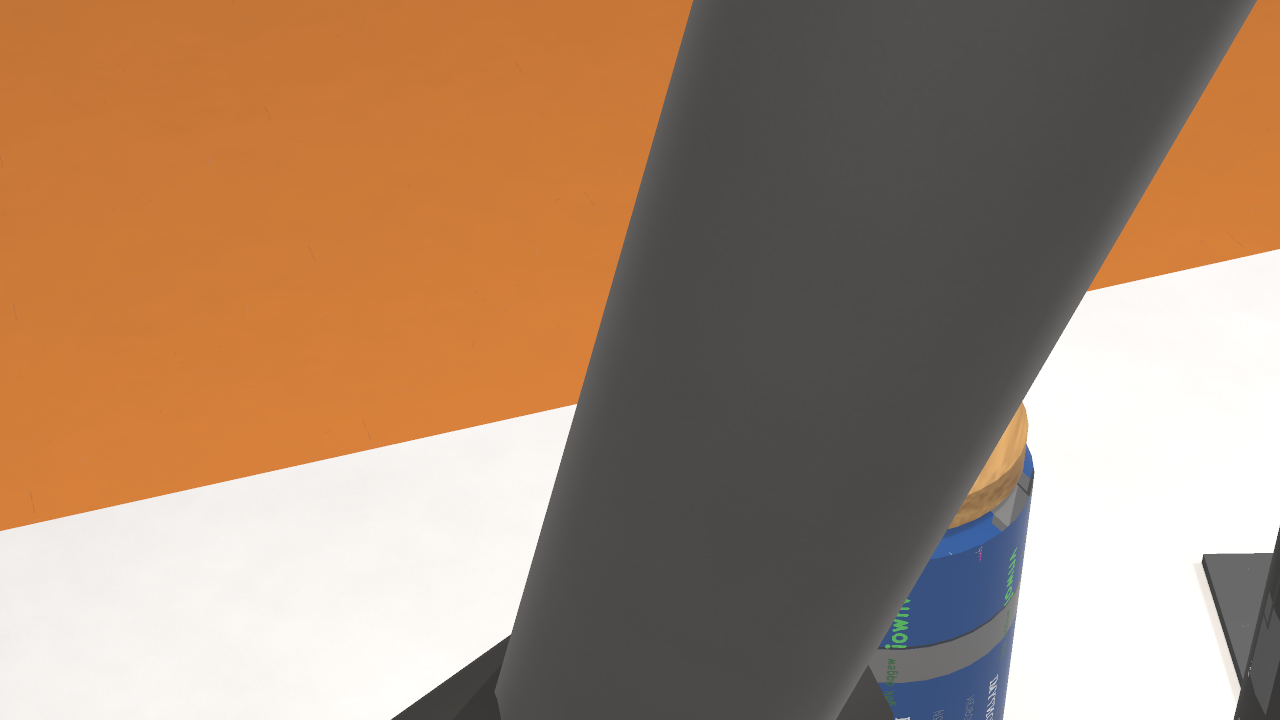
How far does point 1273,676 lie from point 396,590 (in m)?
0.33

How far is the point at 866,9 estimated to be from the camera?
21.4 cm

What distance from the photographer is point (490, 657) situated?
40.9 centimetres

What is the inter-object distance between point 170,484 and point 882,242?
5.053 feet

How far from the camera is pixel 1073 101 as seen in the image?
21.6cm

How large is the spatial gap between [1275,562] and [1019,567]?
0.298ft

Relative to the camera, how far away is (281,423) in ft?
5.80

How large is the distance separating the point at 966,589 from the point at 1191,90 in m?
0.34

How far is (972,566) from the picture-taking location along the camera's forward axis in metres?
0.55

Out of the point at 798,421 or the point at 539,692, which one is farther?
the point at 539,692

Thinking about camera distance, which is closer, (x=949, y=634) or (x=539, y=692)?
(x=539, y=692)

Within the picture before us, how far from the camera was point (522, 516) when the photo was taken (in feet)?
2.44

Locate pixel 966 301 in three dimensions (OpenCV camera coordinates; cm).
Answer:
(4.1, -0.7, 24.3)

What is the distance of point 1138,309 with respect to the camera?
2.744ft

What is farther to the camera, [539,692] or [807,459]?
[539,692]

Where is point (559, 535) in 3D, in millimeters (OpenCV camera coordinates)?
(-14, 30, 331)

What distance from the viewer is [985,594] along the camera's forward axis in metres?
0.56

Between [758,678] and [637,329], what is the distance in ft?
0.24

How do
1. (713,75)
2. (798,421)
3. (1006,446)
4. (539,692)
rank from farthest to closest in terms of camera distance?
1. (1006,446)
2. (539,692)
3. (798,421)
4. (713,75)

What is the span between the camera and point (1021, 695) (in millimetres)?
664

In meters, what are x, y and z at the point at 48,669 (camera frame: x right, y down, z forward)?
(-0.212, 0.111, 0.688)

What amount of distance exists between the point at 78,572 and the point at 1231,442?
0.45 m

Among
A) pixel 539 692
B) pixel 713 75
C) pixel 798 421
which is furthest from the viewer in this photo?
pixel 539 692
